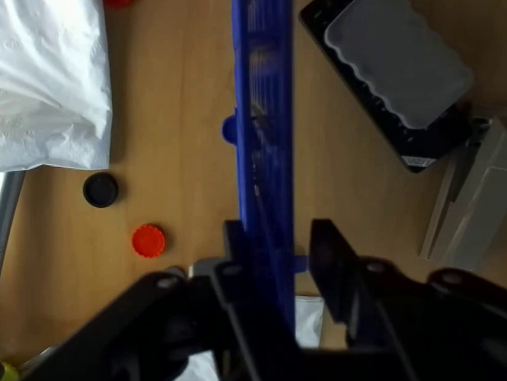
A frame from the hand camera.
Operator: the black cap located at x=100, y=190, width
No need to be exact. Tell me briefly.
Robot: 33mm or so.
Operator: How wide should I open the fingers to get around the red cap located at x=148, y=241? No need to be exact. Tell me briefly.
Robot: Somewhere near 32mm.
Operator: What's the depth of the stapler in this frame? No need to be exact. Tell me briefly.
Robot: Maybe 337mm.
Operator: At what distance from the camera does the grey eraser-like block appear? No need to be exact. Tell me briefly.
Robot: It's 323mm away.
